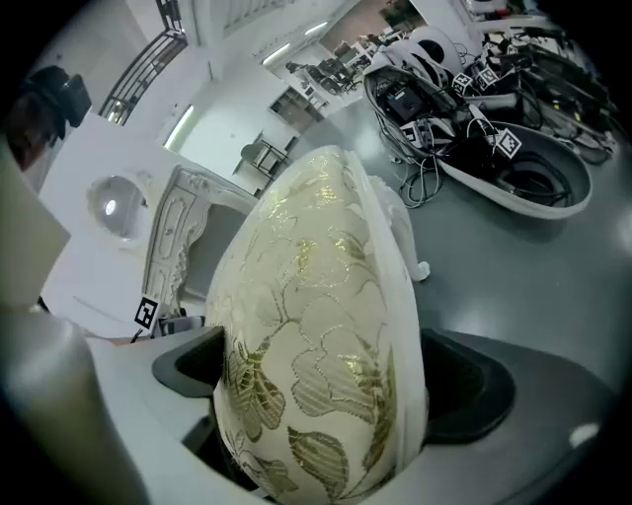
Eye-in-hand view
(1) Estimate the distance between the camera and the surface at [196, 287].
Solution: about 27.8 inches
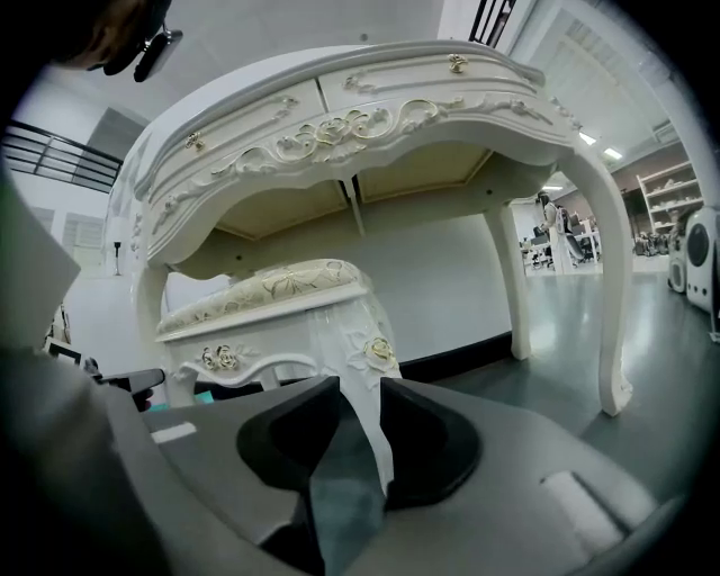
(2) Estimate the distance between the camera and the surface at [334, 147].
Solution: about 5.5 inches
